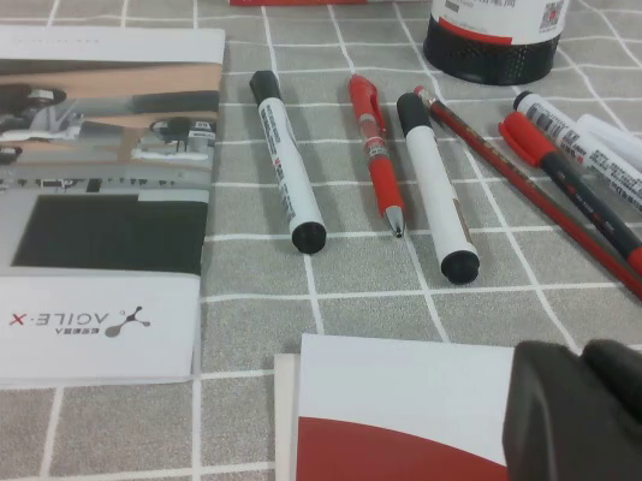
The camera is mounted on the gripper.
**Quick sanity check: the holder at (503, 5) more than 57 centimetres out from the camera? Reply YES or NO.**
NO

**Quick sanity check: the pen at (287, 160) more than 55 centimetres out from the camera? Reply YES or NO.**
NO

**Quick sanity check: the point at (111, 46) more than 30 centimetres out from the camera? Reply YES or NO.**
YES

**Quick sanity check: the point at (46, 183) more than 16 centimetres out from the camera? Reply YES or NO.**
YES

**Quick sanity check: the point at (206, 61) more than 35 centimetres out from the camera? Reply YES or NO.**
YES

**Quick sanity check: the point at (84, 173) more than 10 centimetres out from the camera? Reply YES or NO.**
YES

